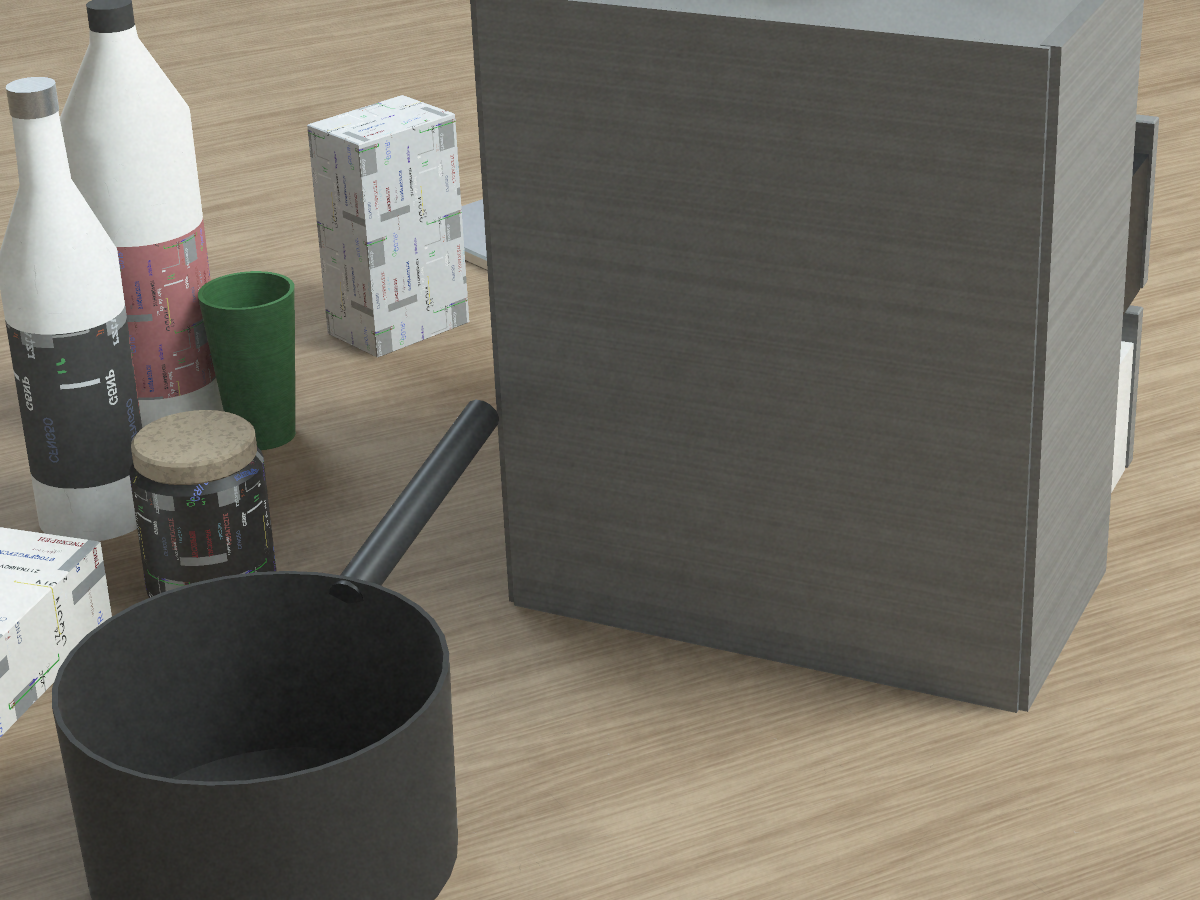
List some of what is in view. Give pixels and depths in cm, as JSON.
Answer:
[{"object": "bottle", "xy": [66, 334], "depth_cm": 151.6}, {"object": "jar", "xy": [200, 499], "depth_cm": 144.8}]

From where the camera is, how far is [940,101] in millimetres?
1223

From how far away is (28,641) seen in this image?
1398mm

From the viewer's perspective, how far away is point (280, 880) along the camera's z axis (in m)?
1.16

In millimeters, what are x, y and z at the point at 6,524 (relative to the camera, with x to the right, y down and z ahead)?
(-396, 50, 1610)

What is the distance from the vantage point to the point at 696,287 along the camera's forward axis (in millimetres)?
1333

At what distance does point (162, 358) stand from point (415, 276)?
0.23 meters

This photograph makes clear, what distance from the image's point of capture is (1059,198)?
1233mm

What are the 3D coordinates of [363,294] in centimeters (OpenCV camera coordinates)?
(-17.7, -11.6, 180.6)

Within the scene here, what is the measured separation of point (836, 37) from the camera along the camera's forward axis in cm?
123.2

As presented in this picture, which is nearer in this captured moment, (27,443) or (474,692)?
(474,692)

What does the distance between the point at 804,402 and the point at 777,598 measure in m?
0.13

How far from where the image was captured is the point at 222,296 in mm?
1686

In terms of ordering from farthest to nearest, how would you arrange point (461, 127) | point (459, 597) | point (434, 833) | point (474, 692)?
1. point (461, 127)
2. point (459, 597)
3. point (474, 692)
4. point (434, 833)

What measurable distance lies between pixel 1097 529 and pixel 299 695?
1.606 feet

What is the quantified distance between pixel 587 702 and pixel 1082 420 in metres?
0.33

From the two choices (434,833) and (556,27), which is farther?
(556,27)

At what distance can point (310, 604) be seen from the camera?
4.304 ft
